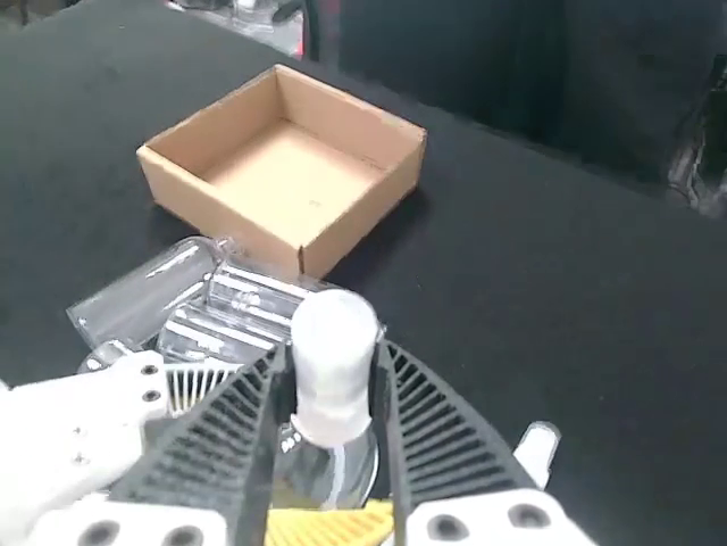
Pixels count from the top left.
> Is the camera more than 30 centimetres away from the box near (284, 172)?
yes
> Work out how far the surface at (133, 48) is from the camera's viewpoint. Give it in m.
0.504 metres
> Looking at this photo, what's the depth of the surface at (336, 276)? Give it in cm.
35.0 centimetres
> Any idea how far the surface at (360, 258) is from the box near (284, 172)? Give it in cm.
11.0 centimetres
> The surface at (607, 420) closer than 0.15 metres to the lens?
no
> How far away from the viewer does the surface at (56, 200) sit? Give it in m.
0.379 metres
